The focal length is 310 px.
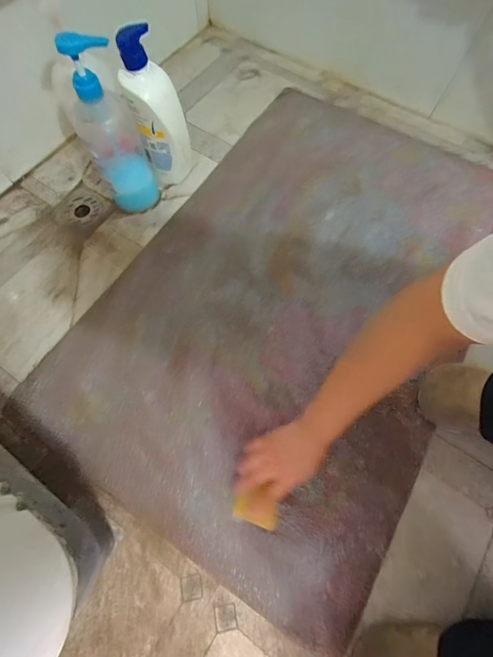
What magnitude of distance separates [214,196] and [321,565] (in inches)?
25.04

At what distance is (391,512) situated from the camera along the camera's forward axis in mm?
428

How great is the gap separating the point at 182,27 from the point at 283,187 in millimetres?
630

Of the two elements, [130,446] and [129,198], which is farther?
[129,198]

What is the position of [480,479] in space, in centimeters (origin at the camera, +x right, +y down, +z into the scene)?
(33.9, 21.9, 44.4)

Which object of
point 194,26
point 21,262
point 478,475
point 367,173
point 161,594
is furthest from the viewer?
point 194,26

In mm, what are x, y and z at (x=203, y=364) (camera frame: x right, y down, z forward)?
(-69, 58, 495)

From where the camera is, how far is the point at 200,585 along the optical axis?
0.399 metres

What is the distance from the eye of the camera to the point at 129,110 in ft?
1.652

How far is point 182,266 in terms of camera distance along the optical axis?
55.4 centimetres

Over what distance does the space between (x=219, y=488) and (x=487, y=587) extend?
1.208ft

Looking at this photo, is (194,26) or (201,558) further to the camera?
(194,26)

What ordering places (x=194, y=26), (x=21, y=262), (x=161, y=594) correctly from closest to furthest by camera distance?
(x=161, y=594)
(x=21, y=262)
(x=194, y=26)

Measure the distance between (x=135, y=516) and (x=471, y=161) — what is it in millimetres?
921

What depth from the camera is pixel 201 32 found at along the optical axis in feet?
2.726

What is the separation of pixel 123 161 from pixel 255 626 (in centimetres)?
72.2

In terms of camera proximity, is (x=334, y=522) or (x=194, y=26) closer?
(x=334, y=522)

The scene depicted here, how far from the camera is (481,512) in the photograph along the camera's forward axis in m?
0.428

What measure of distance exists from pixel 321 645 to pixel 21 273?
2.348ft

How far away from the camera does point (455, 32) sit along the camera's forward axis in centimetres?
57.2

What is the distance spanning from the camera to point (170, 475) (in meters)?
0.440

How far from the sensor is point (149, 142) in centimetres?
55.1

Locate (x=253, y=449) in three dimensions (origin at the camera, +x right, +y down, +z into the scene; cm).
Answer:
(1.0, 16.7, 42.3)
